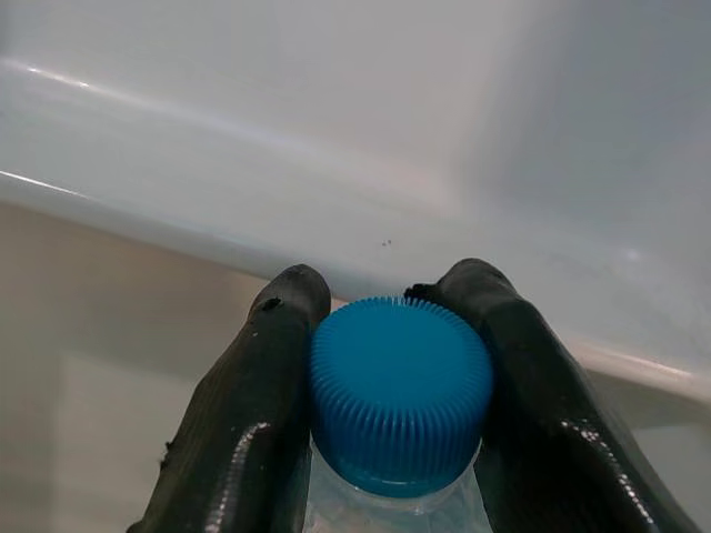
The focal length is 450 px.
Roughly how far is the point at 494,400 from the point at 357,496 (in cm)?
2.7

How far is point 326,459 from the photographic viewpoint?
0.225 ft

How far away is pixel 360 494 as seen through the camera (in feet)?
0.232

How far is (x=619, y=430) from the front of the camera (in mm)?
60

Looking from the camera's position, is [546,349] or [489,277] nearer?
[546,349]

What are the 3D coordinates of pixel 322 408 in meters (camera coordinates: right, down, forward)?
(-0.005, 0.021, 0.065)

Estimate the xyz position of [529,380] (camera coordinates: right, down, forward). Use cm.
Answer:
(2.4, 1.7, 6.3)

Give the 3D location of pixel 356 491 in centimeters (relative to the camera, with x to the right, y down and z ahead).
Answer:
(0.0, 3.6, 7.1)

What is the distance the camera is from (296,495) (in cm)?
6.5

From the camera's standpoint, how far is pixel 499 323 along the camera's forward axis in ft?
0.240

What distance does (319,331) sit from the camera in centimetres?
7.4

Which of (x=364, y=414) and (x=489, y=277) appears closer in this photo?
(x=364, y=414)

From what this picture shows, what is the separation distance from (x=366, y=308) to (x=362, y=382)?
0.016 meters

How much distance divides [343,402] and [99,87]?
0.498 feet

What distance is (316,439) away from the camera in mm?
69

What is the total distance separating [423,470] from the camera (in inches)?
2.53

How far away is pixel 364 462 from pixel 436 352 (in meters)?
0.020

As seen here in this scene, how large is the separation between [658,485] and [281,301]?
2.40 inches

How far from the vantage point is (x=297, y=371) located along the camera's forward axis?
0.216ft

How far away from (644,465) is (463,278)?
0.044 m
